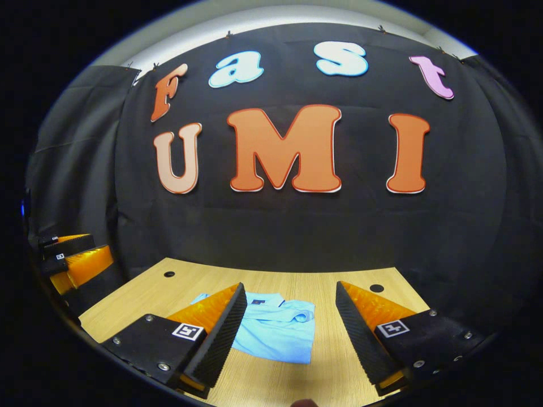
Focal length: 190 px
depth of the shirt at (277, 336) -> About 321 millimeters.
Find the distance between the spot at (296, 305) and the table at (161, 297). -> About 455 millimeters.
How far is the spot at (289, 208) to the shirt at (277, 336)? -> About 428 millimeters.
